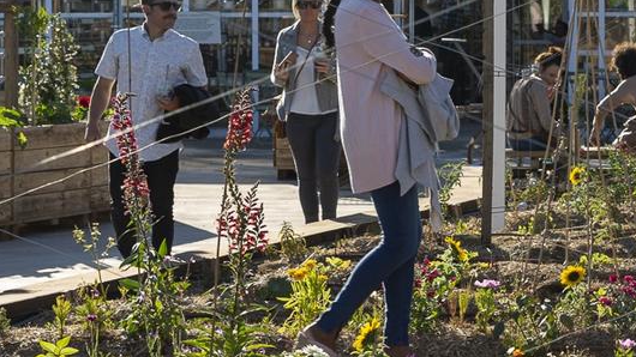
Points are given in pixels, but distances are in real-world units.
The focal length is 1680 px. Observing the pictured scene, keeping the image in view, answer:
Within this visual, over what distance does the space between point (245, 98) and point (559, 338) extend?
4.55 ft

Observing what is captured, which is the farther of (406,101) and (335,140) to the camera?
(335,140)

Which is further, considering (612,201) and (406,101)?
(612,201)

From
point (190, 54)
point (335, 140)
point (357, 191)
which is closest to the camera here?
point (357, 191)

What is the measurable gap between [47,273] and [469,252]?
6.87 feet

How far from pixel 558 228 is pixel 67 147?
10.9 ft

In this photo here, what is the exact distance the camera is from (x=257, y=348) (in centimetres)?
525

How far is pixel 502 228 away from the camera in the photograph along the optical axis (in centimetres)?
861

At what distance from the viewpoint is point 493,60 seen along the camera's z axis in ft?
26.8

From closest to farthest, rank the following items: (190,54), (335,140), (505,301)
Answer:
(505,301) < (190,54) < (335,140)

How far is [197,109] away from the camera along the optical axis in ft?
24.4

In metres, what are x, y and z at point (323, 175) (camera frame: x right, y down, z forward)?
(0.03, -0.02, 9.08)

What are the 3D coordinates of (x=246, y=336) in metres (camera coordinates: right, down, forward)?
(-0.22, 0.48, 5.17)

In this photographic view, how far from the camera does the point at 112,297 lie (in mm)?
6938

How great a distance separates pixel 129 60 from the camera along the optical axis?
680cm

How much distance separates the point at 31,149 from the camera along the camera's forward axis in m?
10.1

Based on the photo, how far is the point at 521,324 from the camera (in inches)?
236

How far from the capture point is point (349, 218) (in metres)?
9.20

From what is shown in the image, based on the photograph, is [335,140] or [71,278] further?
[335,140]

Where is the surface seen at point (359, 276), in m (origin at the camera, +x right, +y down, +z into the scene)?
(0.13, 0.31, 5.26)

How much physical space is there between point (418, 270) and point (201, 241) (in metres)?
2.71

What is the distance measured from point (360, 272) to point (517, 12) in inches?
566

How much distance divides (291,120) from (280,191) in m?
3.41
